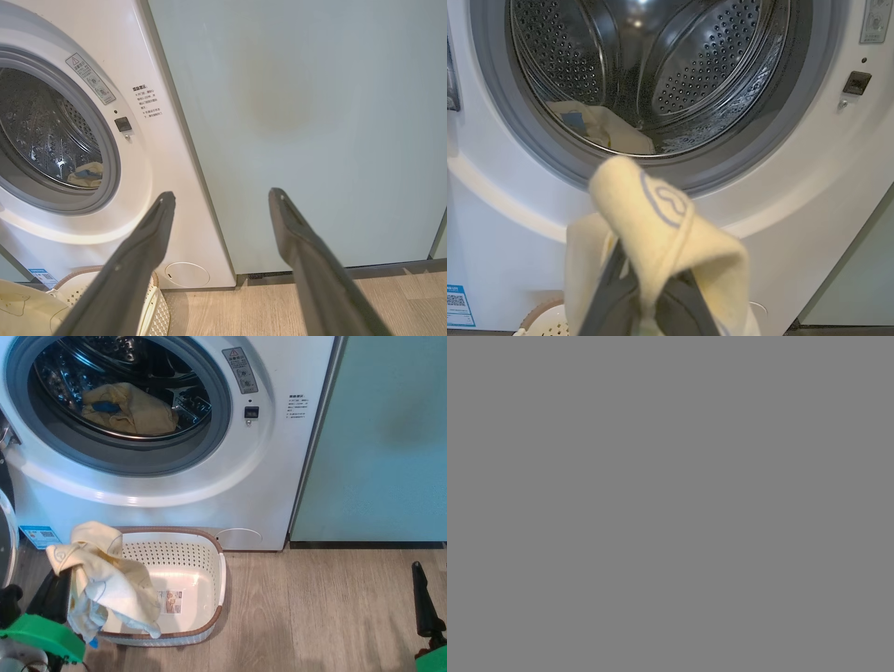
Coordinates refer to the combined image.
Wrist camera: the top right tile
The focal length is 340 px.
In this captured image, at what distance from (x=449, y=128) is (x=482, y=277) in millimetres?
220

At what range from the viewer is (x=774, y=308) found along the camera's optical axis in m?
0.54

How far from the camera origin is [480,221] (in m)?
0.38

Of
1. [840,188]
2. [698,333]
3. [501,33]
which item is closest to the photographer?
[698,333]

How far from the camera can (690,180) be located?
40.6 cm

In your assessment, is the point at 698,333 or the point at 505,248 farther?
the point at 505,248

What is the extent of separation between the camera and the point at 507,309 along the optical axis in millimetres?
481

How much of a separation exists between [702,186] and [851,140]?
0.17 metres

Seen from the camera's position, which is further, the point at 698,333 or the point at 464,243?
the point at 464,243

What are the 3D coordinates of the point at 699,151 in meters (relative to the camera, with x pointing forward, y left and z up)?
(0.452, -0.038, 0.020)

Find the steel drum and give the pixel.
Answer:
[651, 36]

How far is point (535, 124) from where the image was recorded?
34.7 centimetres

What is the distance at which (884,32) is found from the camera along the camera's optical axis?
330mm

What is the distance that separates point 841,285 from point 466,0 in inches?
23.34

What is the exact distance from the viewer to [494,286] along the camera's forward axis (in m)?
0.45

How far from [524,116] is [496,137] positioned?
0.135 ft

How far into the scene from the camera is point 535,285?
454mm

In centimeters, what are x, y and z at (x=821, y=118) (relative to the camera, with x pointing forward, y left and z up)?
(37.6, -16.2, 5.3)
